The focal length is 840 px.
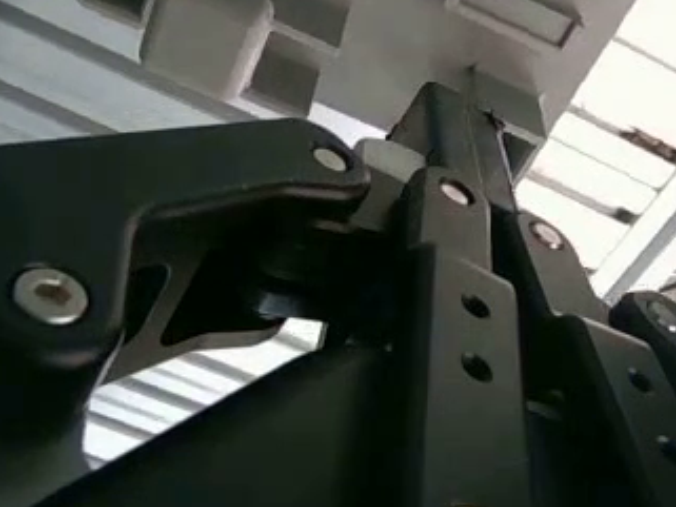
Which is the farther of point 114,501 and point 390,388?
point 390,388

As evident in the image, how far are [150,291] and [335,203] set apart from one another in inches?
1.05

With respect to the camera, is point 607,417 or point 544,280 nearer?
point 607,417

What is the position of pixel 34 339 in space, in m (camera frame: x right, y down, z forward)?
(-0.025, 0.007, 0.072)

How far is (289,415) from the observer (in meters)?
0.08

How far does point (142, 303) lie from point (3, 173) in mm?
23

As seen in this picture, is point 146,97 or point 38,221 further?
point 146,97

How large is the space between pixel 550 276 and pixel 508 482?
0.165ft

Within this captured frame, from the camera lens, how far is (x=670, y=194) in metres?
0.40

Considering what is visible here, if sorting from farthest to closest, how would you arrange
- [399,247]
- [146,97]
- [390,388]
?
[146,97], [399,247], [390,388]

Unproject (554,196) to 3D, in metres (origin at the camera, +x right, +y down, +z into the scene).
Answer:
(0.107, -0.028, 0.406)

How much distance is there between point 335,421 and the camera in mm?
83

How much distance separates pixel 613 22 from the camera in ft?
1.12

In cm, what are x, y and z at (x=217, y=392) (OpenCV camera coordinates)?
(-7.1, 8.2, 51.1)

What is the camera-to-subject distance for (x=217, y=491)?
0.07 meters

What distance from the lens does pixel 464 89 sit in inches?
14.42

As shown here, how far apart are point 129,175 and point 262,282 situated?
2.5 centimetres

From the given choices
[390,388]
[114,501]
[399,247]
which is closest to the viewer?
[114,501]

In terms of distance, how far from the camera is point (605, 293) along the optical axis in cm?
43.5

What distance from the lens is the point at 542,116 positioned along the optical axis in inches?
13.80

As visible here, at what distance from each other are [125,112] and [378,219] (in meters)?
0.31

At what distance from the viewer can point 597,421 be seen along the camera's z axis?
0.09 meters

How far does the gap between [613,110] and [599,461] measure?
31.5 centimetres
